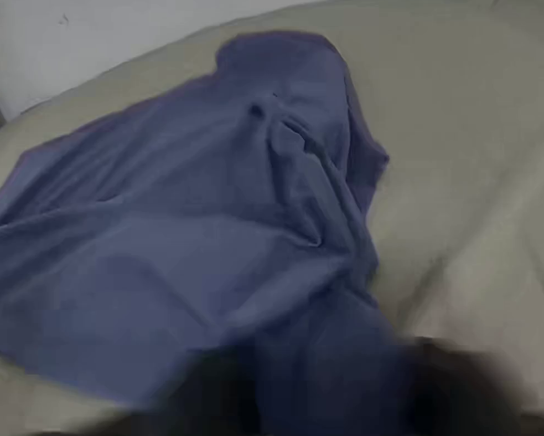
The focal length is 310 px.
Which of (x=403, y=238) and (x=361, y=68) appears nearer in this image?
(x=403, y=238)

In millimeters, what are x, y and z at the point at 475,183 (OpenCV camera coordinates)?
(121, -21, 160)

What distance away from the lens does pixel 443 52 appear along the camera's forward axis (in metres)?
0.293

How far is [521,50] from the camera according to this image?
25.4 cm

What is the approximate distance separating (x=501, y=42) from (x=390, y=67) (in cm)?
16.9

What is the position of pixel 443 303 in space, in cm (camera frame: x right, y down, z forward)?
(7.5, 4.0, 12.4)

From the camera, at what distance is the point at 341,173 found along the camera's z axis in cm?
23.0

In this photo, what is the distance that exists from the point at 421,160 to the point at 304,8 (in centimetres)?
76.2

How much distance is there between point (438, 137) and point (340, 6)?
0.625 meters

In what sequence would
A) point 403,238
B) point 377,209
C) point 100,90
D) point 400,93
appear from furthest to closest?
point 100,90
point 400,93
point 377,209
point 403,238

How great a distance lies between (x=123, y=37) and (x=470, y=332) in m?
1.241

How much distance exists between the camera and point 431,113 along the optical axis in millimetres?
217

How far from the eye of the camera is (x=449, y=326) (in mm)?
116

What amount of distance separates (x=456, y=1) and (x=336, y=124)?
526mm

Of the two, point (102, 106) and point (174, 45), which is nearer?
point (102, 106)

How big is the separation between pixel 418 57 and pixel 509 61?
107 millimetres

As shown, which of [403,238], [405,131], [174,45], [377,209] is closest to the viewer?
[403,238]

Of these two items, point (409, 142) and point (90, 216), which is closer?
point (409, 142)

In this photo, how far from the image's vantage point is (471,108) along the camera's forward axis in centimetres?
20.8

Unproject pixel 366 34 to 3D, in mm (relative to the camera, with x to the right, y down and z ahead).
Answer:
(127, -272, 397)

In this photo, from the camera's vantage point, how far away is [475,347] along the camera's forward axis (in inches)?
4.15

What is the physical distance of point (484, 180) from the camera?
0.159 meters

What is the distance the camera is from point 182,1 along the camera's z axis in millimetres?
850
